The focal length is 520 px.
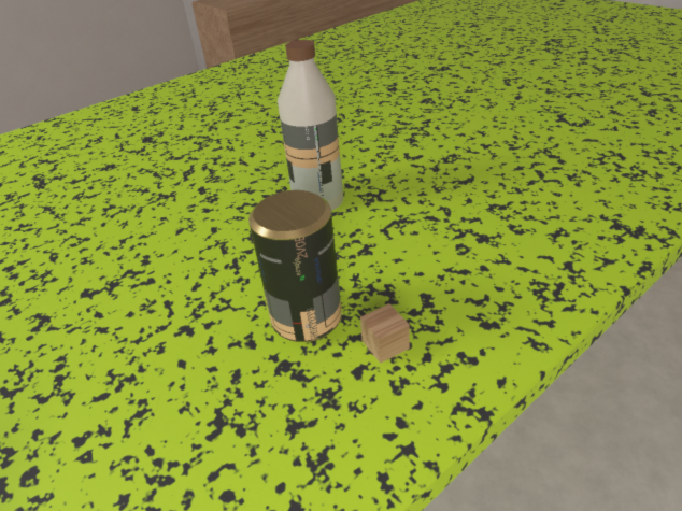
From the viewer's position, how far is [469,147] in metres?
0.716

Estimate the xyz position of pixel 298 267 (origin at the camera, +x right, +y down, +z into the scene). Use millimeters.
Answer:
(-33, 9, 404)

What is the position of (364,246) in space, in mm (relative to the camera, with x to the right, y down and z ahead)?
(25, -10, 563)

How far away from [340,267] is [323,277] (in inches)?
4.65

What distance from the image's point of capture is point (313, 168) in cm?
58.0

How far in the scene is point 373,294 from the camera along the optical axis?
19.85 inches

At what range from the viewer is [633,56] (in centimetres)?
93.4

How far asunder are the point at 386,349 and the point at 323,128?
25.3 centimetres

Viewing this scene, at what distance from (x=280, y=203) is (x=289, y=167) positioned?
0.189 metres

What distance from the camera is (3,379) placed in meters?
0.454

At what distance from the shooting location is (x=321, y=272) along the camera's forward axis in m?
0.418

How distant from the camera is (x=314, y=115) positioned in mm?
542

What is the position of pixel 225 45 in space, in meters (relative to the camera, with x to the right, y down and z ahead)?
(-0.320, -0.581, 1.412)

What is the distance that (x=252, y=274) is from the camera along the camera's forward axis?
540mm

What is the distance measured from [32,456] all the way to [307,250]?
260 mm

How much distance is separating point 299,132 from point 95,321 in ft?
0.921

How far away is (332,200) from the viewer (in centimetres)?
61.5

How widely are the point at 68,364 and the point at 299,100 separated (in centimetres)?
33.5
